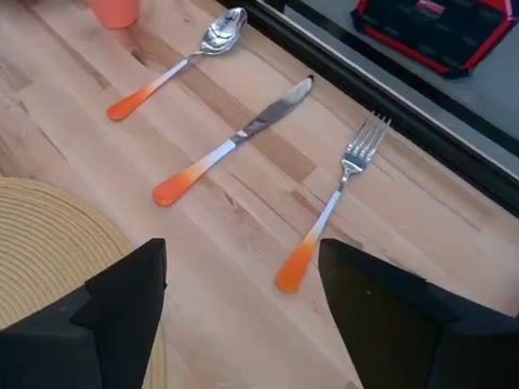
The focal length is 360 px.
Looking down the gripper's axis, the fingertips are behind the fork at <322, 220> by 8.3 in.
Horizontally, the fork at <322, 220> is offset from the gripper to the right.
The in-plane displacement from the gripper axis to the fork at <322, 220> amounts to 3.6 in right and 3.3 in down.
